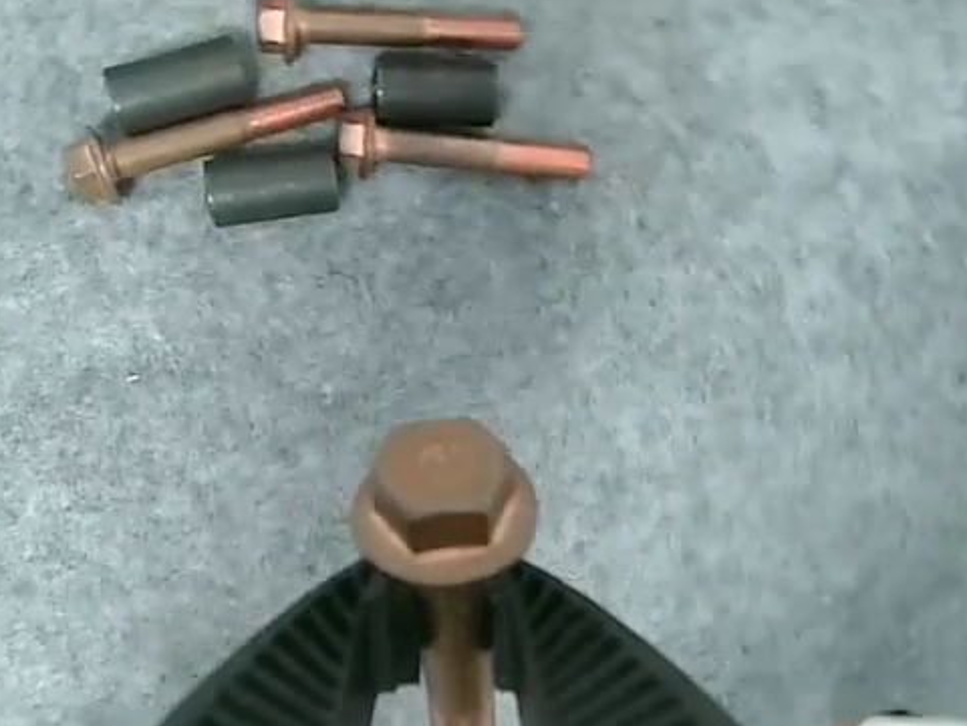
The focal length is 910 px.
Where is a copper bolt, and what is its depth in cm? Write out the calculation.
Position in the image: (97, 166)
Opposite edges: (68, 176), (337, 116)
Span in pixels = √((337 − 68)² + (176 − 116)²) = 276 px
Actual span ≈ 7.2 cm
Depth = focal length × actual span / span in pixels = 910 × 7.2 / 276 = 23.7 cm
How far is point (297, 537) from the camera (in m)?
0.261
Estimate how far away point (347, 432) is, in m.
0.263
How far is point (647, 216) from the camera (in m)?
0.281
